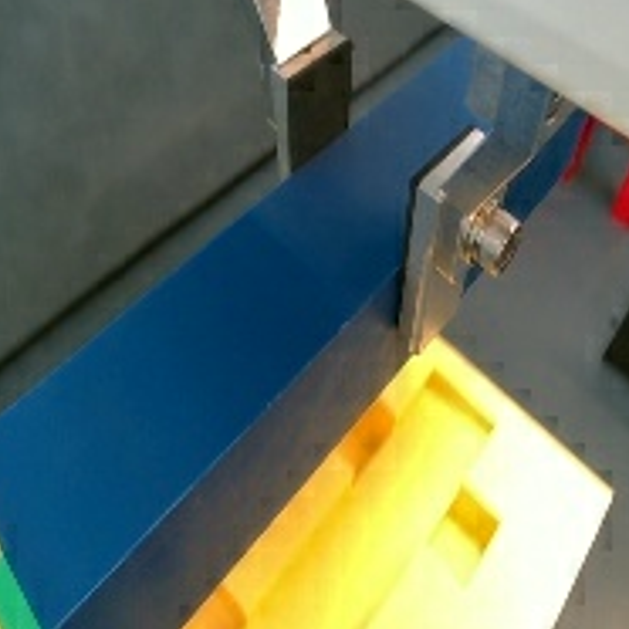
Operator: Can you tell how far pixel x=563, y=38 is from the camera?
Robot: about 0.063 m
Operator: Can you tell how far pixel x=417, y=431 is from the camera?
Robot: about 0.270 m
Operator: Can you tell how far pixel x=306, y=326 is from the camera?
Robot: about 0.126 m
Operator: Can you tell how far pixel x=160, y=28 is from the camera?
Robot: about 0.389 m
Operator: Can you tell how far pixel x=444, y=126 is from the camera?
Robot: about 0.166 m
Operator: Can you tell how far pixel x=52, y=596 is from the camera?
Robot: about 0.093 m
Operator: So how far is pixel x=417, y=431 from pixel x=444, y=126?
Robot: about 0.137 m
